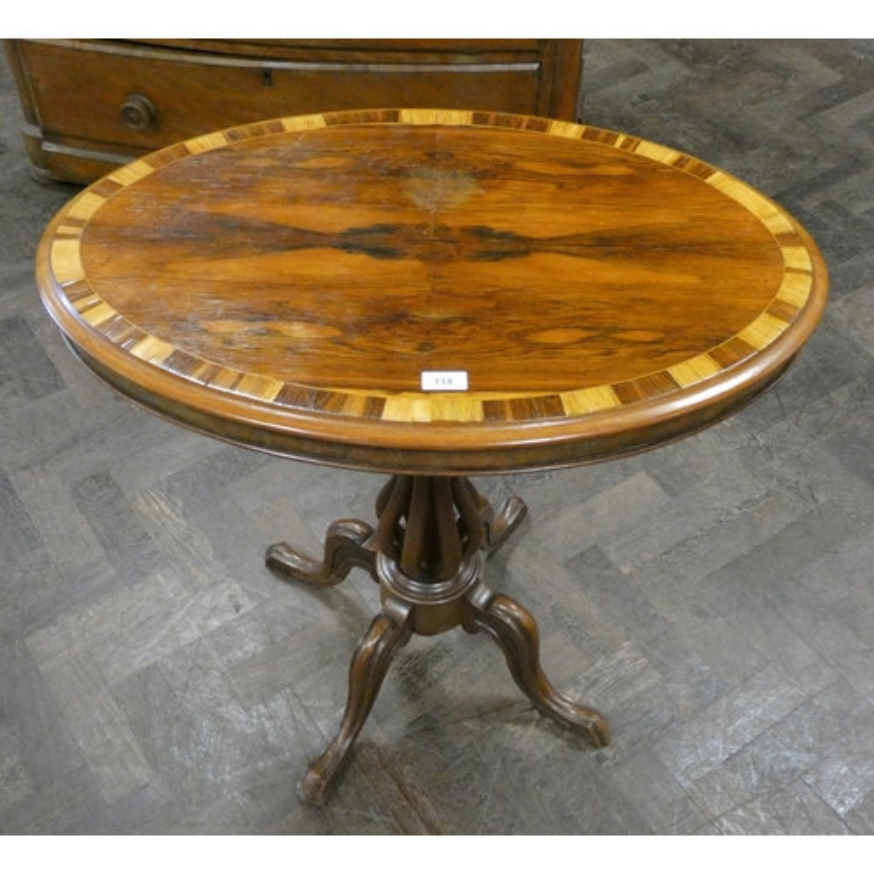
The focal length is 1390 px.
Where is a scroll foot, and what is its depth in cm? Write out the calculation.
Location: (360, 693)
Edges: (310, 803), (401, 602)
Apparent size = sqrt((401 - 310)^2 + (803 - 602)^2) = 221 px
Actual size: about 29.3 cm
Depth = focal length * actual size / apparent size = 1390 * 29.3 / 221 = 184.3 cm
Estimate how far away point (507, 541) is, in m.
2.193
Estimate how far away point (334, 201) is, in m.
1.682
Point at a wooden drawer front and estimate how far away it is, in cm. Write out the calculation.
Location: (240, 90)
Edges: (34, 97), (537, 83)
Apparent size = sqrt((537 - 34)^2 + (97 - 83)^2) = 503 px
Actual size: about 93.8 cm
Depth = focal length * actual size / apparent size = 1390 * 93.8 / 503 = 259.2 cm
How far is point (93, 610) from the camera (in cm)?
207.7
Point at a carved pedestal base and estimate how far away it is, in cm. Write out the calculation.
Location: (429, 598)
Edges: (383, 490), (596, 745)
Apparent size = sqrt((596 - 383)^2 + (745 - 490)^2) = 332 px
Actual size: about 44.4 cm
Depth = focal length * actual size / apparent size = 1390 * 44.4 / 332 = 185.9 cm
